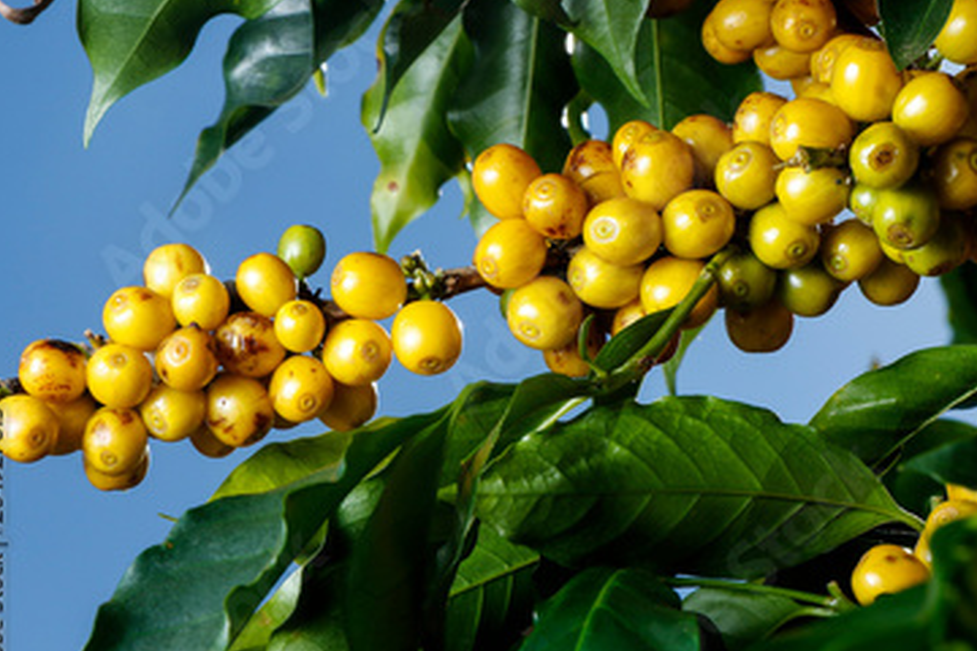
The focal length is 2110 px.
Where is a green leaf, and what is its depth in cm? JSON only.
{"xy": [679, 492], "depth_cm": 41.3}
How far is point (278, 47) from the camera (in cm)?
47.6
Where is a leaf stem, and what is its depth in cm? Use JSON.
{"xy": [753, 589], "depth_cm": 41.3}
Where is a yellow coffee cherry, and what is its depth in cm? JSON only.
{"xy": [886, 573], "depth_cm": 37.7}
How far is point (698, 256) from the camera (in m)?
0.448
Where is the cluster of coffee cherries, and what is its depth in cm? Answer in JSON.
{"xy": [223, 356], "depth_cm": 45.6}
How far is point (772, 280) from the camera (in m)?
0.454
